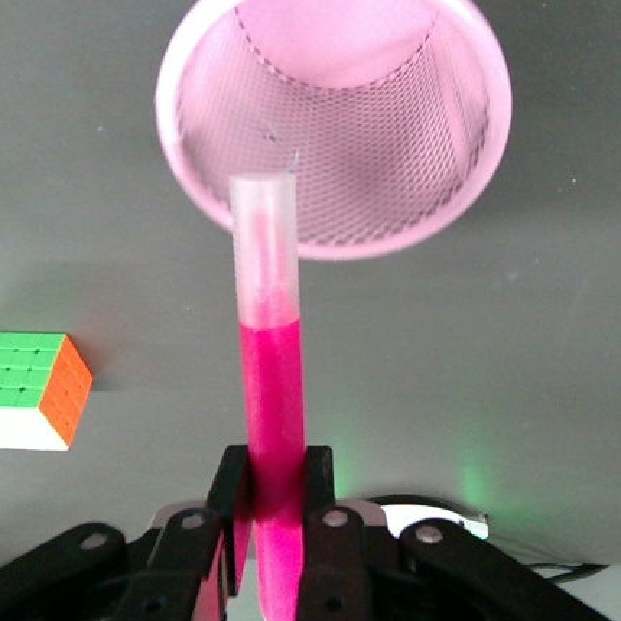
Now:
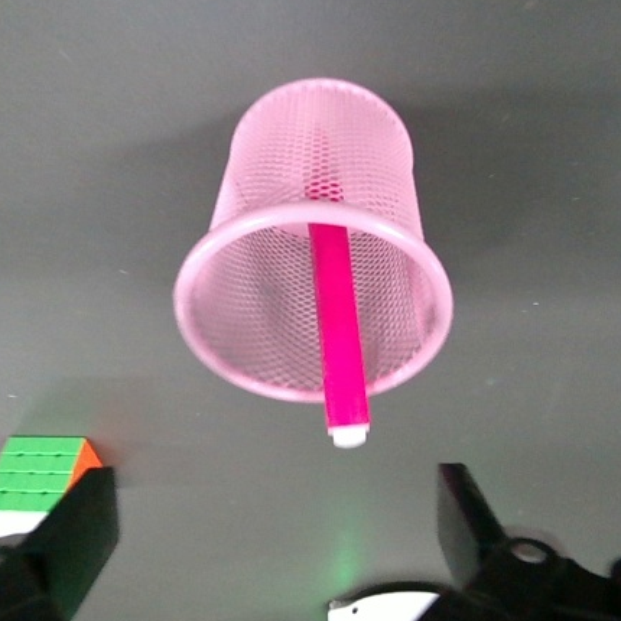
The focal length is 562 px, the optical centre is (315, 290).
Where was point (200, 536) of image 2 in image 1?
[191, 444]
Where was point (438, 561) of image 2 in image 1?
[435, 474]
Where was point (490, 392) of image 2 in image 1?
[510, 288]
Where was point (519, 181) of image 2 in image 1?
[576, 13]
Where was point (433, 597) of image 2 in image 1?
[428, 509]
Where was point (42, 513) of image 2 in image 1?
[21, 410]
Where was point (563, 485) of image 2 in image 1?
[575, 396]
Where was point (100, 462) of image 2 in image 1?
[83, 362]
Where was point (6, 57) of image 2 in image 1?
out of view
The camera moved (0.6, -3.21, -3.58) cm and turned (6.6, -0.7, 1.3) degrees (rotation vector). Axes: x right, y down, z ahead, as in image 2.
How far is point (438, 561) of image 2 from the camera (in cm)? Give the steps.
Same point in image 1: (435, 474)
Lens distortion: small
With the camera's turn undone = (435, 474) rotated by (-6.6, 0.7, -1.3) degrees = (453, 546)
Disparity in x = 453 − 438 = 15 px
Pixels from centre = 453 − 315 = 138 px
Depth = (focal length × move right − pixels from centre × move ahead) / disparity = (562 × 0.6 − 138 × (-3.58)) / 15 = (337.2 − (-494.04)) / 15 = 831.24 / 15 = 55.4 cm
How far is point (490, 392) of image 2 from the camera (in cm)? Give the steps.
Same point in image 1: (510, 288)
Lens distortion: small
With the camera's turn undone = (510, 288) rotated by (-6.6, 0.7, -1.3) degrees = (520, 349)
Disparity in y = 349 − 392 = -43 px
Pixels from centre = 349 − 290 = 59 px
Depth = (focal length × move down − pixels from centre × move ahead) / disparity = (562 × (-3.21) − 59 × (-3.58)) / (-43) = (-1804.02 − (-211.22)) / (-43) = -1592.8 / (-43) = 37.0 cm
